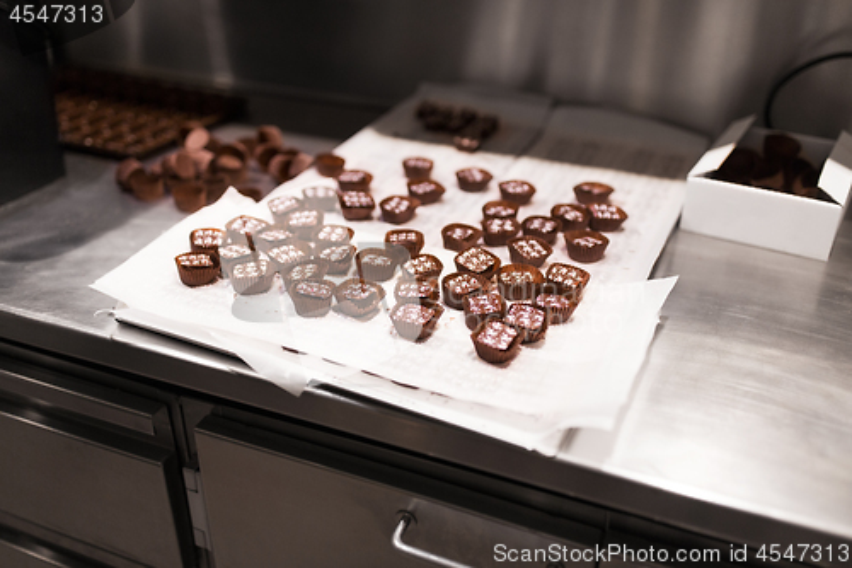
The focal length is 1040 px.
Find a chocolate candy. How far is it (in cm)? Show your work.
Position in the image: (416, 319)
Opposite edges: (391, 321), (442, 314)
Apparent size = √((442 − 391)² + (321 − 314)²) = 51 px
True size ≈ 3.4 cm
Depth = focal length × true size ÷ apparent size = 1040 × 3.4 ÷ 51 = 69.3 cm
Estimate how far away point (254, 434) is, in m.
0.69
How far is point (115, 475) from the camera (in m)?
0.74
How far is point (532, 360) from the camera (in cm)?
66.9
